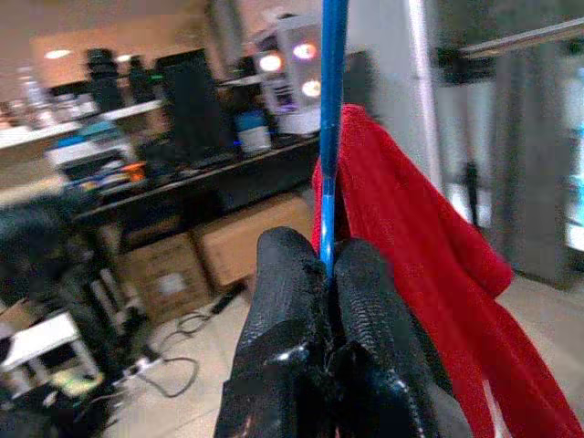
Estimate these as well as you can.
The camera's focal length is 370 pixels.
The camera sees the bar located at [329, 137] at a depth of 8.3 cm.
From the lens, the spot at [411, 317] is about 6.9 cm away.
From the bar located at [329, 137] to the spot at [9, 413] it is 120.5 cm.
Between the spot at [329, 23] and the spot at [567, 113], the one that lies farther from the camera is the spot at [567, 113].
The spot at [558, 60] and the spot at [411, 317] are 122.6 cm apart.
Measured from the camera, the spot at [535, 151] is 100.2 cm away.
